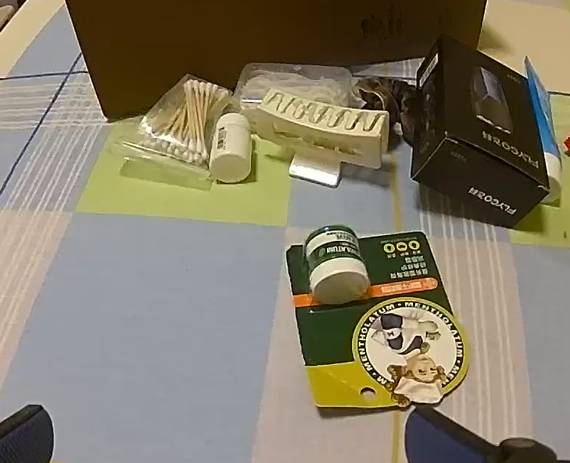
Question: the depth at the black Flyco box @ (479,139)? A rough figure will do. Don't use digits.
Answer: Twelve inches

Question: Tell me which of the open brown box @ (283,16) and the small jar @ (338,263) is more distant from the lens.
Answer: The open brown box

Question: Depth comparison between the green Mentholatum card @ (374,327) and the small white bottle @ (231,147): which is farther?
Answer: The small white bottle

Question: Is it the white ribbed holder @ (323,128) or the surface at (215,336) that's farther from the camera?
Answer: The white ribbed holder @ (323,128)

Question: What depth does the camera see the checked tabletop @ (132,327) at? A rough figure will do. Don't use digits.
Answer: Twelve inches

